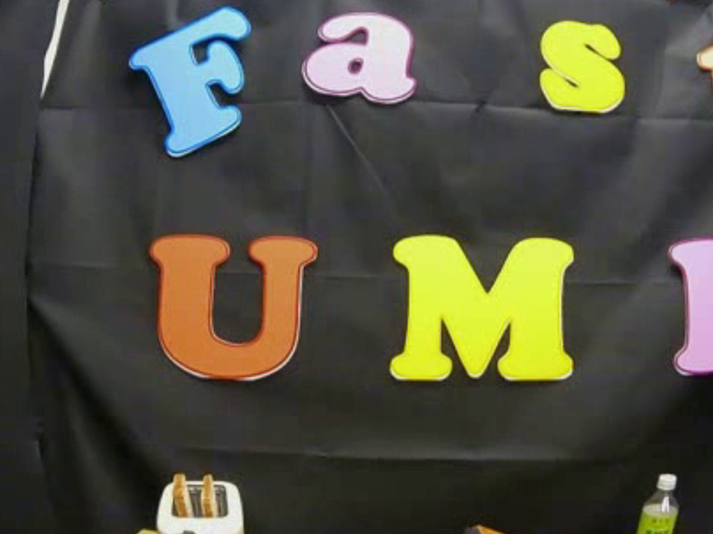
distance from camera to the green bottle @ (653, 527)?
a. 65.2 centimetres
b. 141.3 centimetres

a. 65.2 centimetres

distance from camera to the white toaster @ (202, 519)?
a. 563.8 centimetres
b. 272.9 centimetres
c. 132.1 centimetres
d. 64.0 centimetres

d. 64.0 centimetres

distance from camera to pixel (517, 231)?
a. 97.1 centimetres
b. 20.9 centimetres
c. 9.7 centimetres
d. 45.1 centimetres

a. 97.1 centimetres

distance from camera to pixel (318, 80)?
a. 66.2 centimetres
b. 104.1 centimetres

b. 104.1 centimetres

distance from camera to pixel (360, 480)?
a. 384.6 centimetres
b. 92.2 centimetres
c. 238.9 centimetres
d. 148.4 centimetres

b. 92.2 centimetres

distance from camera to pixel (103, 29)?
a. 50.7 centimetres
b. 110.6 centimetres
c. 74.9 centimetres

b. 110.6 centimetres

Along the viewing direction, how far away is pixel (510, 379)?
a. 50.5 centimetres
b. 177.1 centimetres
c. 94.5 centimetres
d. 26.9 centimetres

c. 94.5 centimetres

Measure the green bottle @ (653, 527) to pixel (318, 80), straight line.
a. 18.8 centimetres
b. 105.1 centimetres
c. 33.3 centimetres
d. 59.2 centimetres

b. 105.1 centimetres

